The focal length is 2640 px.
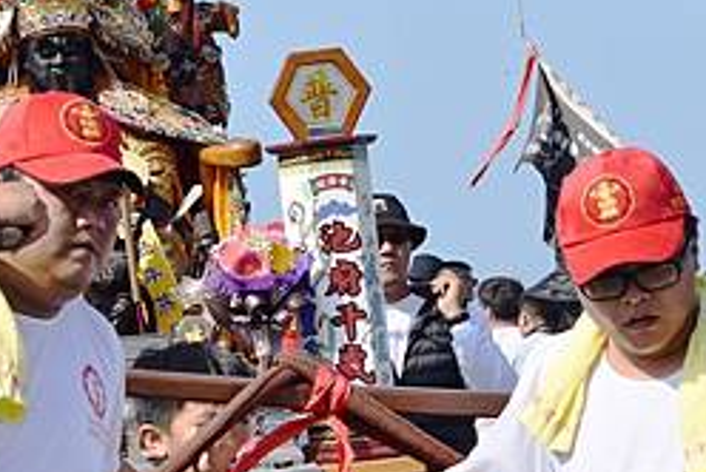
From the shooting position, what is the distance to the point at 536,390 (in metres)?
5.00

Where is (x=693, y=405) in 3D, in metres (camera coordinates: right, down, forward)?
(0.60, 0.30, 4.70)

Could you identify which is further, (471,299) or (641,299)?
(471,299)

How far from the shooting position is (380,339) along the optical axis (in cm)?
1017

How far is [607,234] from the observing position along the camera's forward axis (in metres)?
4.69

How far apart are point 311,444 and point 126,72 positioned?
10.2 m

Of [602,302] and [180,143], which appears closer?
[602,302]

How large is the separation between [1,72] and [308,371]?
12.7 metres

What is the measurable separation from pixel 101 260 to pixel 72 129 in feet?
0.82

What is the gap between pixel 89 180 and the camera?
15.3 feet

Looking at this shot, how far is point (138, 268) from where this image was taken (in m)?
15.6

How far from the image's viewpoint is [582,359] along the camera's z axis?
492cm

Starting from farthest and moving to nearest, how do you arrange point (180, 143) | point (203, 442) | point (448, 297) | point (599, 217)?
point (180, 143), point (448, 297), point (203, 442), point (599, 217)

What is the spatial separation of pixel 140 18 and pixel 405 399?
1245cm

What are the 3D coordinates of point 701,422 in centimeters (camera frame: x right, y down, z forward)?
(61, 33, 468)

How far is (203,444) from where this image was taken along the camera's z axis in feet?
19.2

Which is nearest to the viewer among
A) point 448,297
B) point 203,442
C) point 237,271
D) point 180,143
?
point 203,442

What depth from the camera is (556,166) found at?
14.3m

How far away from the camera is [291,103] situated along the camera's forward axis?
1068 centimetres

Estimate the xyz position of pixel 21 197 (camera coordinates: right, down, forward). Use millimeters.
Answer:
(-581, -67, 4613)

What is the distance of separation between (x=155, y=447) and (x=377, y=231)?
4142mm

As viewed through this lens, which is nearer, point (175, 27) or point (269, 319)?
point (269, 319)

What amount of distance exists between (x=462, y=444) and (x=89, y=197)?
503cm
